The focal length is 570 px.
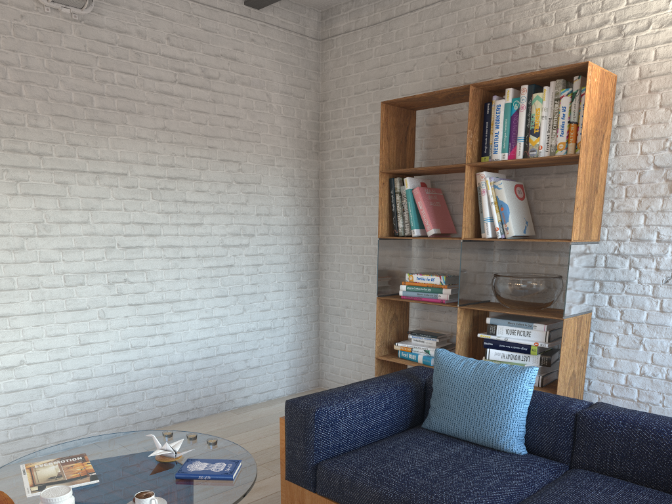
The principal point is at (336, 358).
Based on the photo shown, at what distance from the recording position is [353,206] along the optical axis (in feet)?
14.8

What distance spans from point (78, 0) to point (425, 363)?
2888 mm

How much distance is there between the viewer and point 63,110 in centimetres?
328

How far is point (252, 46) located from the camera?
4.07 meters

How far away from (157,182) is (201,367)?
4.33 feet

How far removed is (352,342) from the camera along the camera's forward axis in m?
4.75

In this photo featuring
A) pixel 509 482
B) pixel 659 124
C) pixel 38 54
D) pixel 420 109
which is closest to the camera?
pixel 509 482

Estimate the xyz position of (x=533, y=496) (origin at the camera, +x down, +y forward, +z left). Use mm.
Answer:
(527, 2187, -756)

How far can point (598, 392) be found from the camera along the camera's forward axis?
11.1 feet

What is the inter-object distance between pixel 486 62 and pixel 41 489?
3402 millimetres

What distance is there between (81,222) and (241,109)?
1.45 meters

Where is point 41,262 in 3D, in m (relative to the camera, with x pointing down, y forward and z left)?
(-0.56, 3.33, 1.71)

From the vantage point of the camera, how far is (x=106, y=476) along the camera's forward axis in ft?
7.53

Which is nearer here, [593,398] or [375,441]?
[375,441]

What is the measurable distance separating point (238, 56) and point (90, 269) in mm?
1838

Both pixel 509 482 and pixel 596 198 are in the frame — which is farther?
pixel 596 198

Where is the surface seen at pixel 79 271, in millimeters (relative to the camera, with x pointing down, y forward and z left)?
(-532, 3486, 1562)

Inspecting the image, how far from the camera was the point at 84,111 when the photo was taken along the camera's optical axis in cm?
336

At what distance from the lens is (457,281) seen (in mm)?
3697

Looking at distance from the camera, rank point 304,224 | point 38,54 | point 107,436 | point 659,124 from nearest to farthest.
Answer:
point 107,436, point 659,124, point 38,54, point 304,224

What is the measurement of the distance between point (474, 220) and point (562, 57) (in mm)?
1001

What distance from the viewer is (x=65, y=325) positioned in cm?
348
